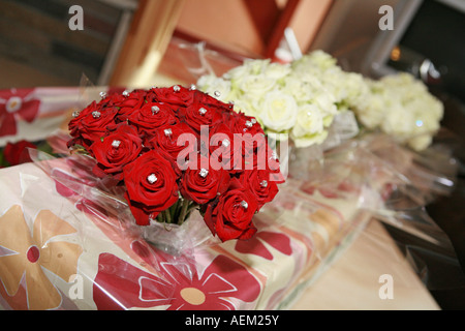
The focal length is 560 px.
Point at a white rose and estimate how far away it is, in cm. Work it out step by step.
Pixel: (278, 111)
Opposite edges: (273, 91), (283, 130)
Size in pixels = sqrt((283 - 273)^2 + (130 - 91)^2) = 40 px
Actual size: about 5.4 cm
Depth = focal length * actual size / size in pixels = 560 * 5.4 / 40 = 75.6 cm
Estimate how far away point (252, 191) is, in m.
0.580
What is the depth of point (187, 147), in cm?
56.9
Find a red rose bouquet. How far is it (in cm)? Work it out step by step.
Pixel: (180, 156)
Opposite edges: (74, 117), (275, 193)
Size in pixels = sqrt((275 - 74)^2 + (193 - 117)^2) = 215 px
Actual size: about 22.0 cm
Depth = focal length * actual size / size in pixels = 560 * 22.0 / 215 = 57.3 cm
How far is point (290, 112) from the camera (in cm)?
73.6
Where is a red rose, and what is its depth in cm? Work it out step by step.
Pixel: (150, 186)
Opposite edges: (146, 224), (153, 150)
Size in pixels = sqrt((153 - 146)^2 + (224 - 150)^2) = 74 px
Actual size: about 7.2 cm
Depth = focal length * actual size / size in pixels = 560 * 7.2 / 74 = 54.5 cm
